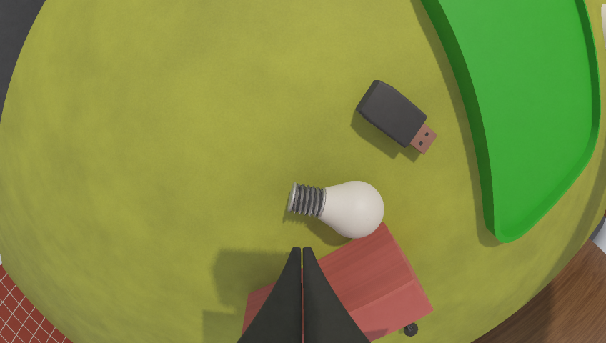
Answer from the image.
In this picture, how far from the camera is the plug at (396, 116), in inches?
3.6 inches

Depth reading at the tray at (523, 99), in inches?
3.6 inches

Any idea how far the tray at (523, 99) is from the bolt at (411, 329), in inches?
8.3 inches

Give me the direct distance from the block at (366, 285) to the plug at (396, 116). (in inches)
3.0 inches

